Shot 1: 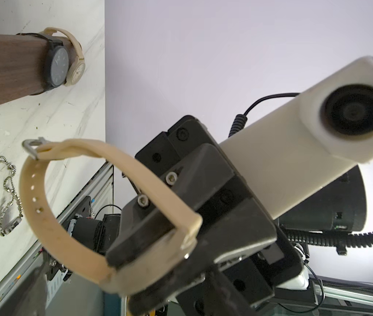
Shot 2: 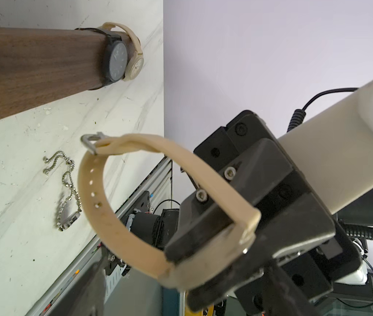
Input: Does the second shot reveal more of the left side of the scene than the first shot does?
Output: Yes.
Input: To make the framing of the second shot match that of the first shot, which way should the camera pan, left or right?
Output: Right.
